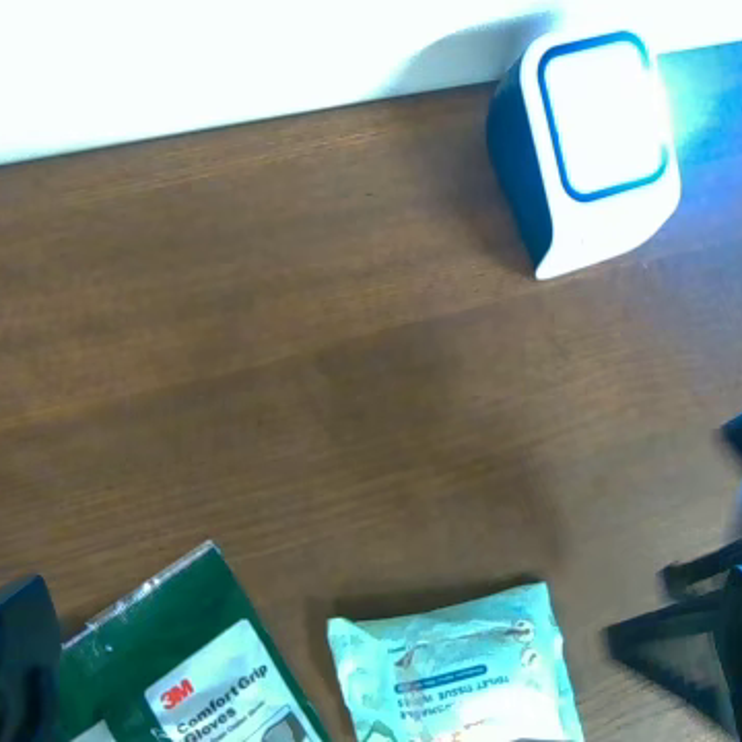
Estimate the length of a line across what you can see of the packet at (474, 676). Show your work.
Physical span ≈ 12.2 cm
Endpoints: (345, 699), (564, 661)
Span in pixels = √((564 − 345)² + (699 − 661)²) = 222 px
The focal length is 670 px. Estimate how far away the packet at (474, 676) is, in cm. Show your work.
Depth = focal length × physical span / span in pixels = 670 × 12.2 / 222 = 36.8 cm
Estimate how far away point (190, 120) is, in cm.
39.6
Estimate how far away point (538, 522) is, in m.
0.40
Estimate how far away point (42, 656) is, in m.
0.09
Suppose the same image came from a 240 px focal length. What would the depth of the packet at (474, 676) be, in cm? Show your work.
Depth = focal length × physical span / span in pixels = 240 × 12.2 / 222 = 13.2 cm
